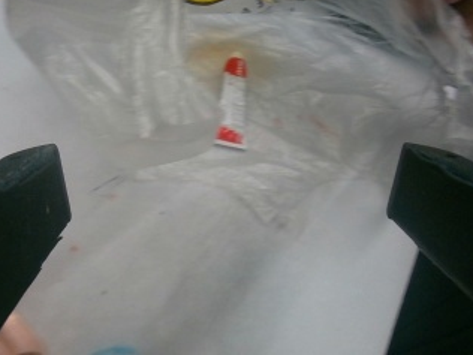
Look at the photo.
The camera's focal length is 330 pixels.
### How much jaw opening does the small white red-capped tube require? A rough figure will do.
1 inch

